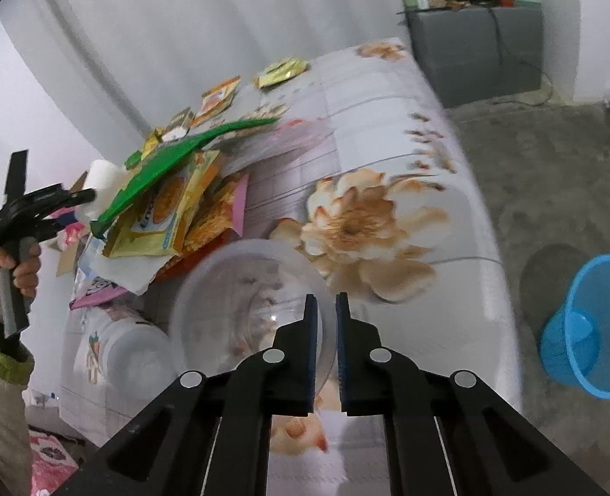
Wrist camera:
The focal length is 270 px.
Pick the farther one: pixel column 516, row 278 or pixel column 228, row 40. Use a full sentence.
Of the two, pixel column 516, row 278 and pixel column 228, row 40, the farther is pixel column 228, row 40.
Pick the farther one: pixel column 396, row 268 or pixel column 452, row 184. Use a full sentence.
Of the two, pixel column 396, row 268 and pixel column 452, row 184, the farther is pixel column 452, row 184.
Pick the farther one: pixel column 534, row 153 or pixel column 533, row 309. Use a full sentence.
Of the two, pixel column 534, row 153 and pixel column 533, row 309, the farther is pixel column 534, row 153.
